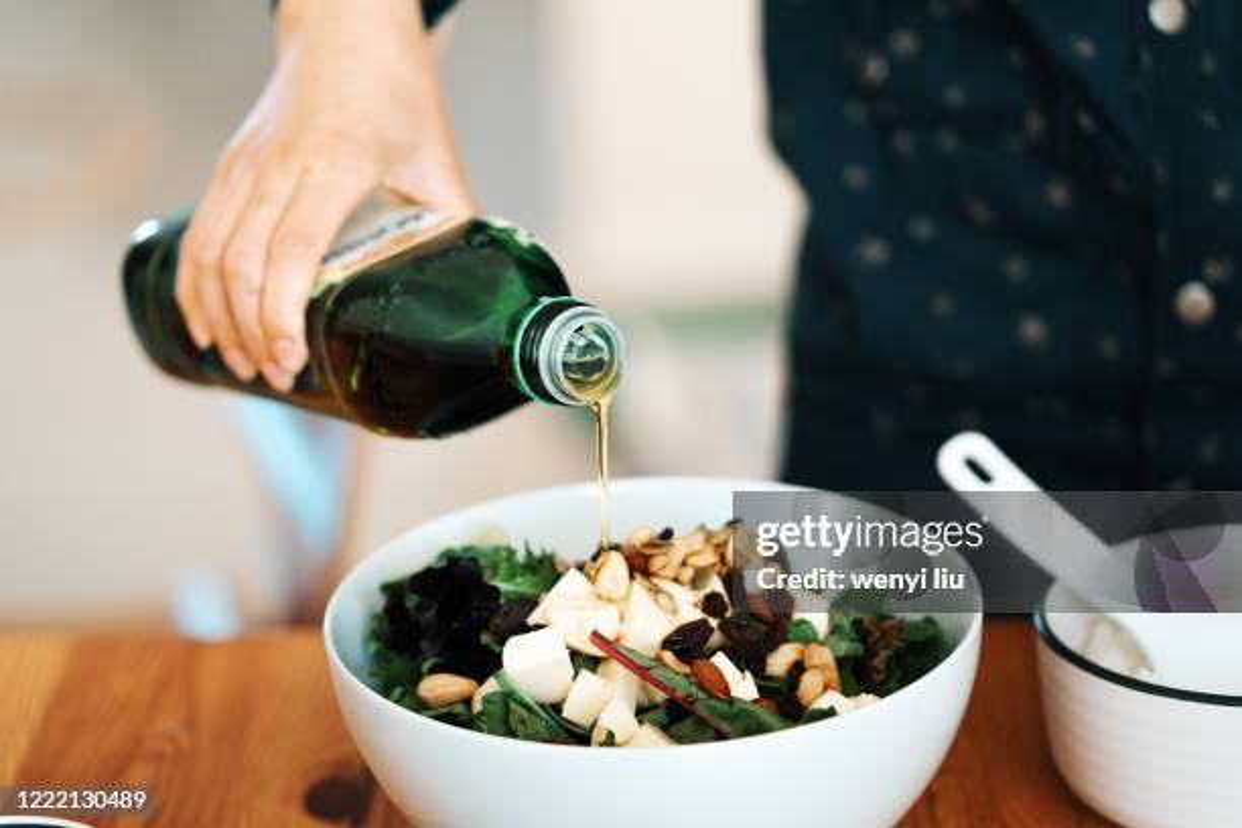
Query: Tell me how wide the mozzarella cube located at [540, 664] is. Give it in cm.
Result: Around 2.0cm
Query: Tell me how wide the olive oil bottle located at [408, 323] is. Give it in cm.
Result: Around 8.6cm
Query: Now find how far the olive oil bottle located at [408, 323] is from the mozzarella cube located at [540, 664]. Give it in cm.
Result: Around 16.6cm
